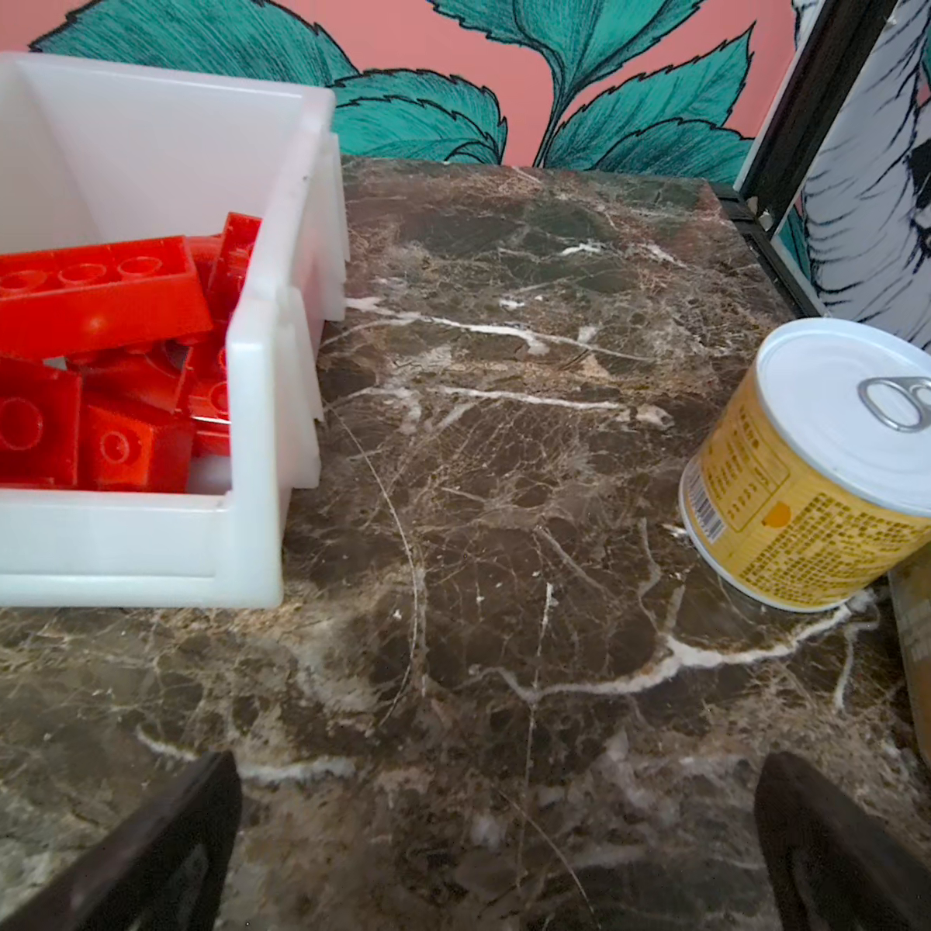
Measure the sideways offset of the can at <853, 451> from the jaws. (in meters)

right: 0.104 meters

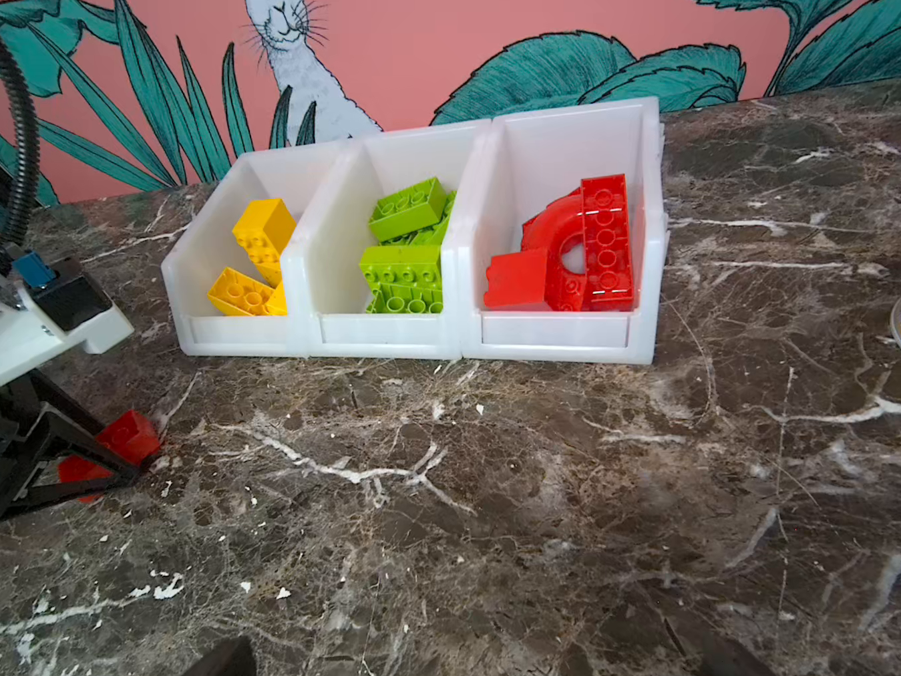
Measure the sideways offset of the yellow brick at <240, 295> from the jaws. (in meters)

left: 0.203 meters

